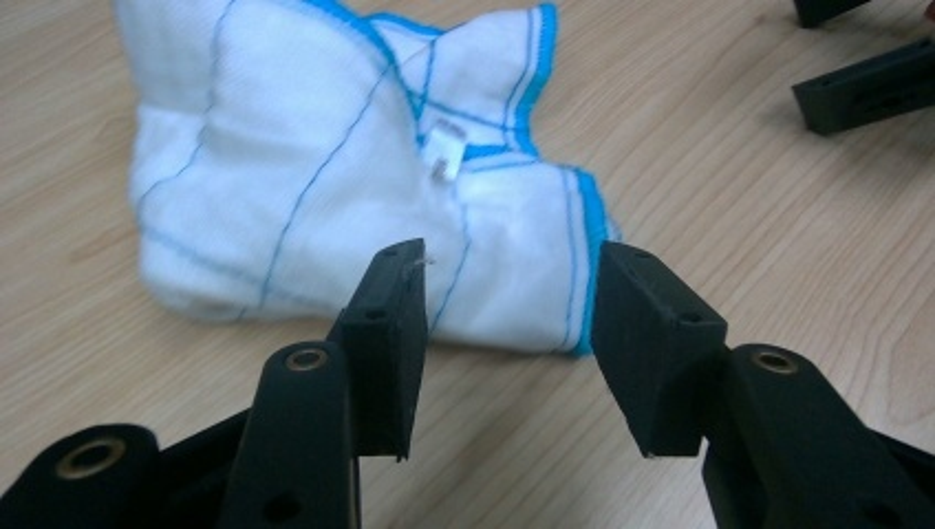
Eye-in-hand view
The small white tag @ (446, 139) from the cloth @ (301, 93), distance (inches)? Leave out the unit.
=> 2.1
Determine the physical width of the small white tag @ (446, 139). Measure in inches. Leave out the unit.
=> 0.5
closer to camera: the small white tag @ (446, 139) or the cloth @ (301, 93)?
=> cloth
